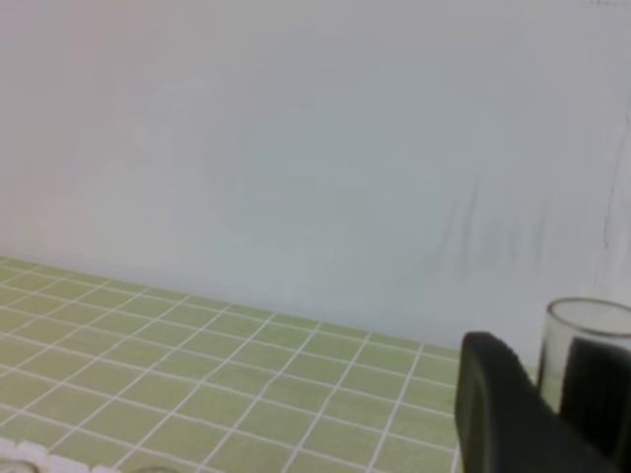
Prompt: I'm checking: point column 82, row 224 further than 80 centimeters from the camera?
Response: no

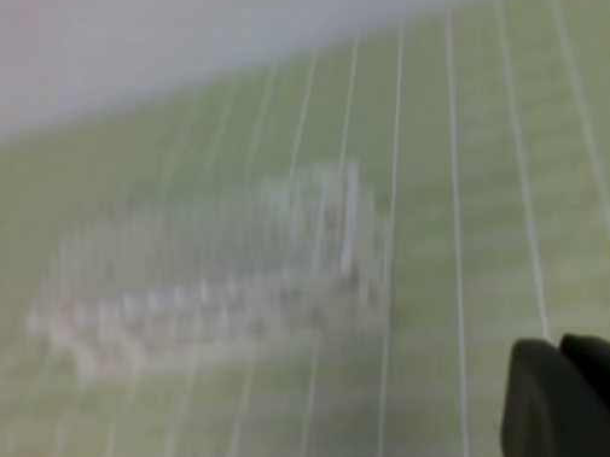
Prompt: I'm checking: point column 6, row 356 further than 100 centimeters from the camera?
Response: no

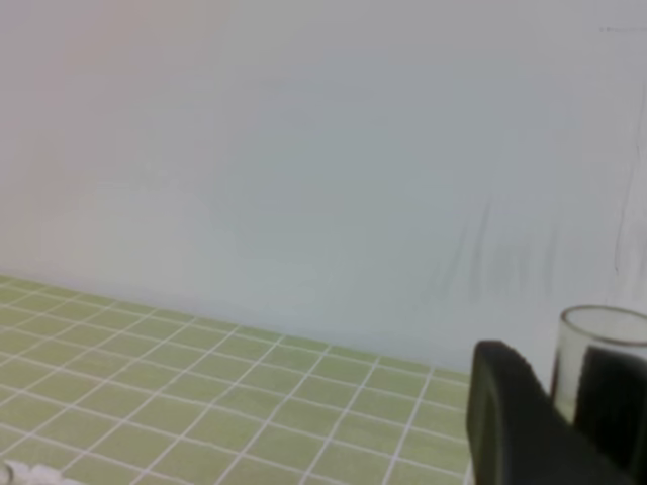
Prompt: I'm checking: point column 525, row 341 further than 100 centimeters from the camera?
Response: no

